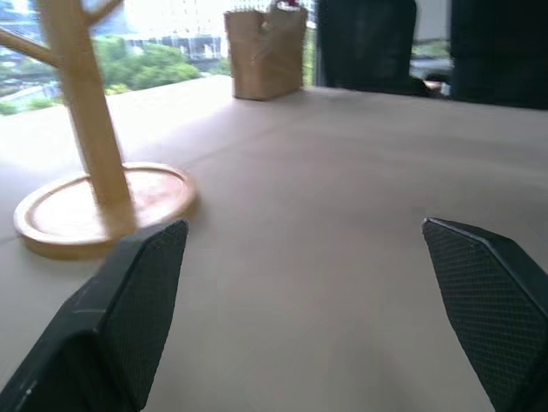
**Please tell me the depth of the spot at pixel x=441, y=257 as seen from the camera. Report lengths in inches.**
Approximately 3.6 in.

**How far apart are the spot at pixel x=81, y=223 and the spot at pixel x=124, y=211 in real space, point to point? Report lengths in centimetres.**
roughly 2.7 cm

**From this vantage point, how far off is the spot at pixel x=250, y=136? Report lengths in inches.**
It's about 16.3 in away.

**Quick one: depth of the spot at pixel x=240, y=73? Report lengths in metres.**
Around 0.601 m.

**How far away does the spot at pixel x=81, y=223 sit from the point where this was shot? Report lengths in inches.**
It's 8.6 in away.

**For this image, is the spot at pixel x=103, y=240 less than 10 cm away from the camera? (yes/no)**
no

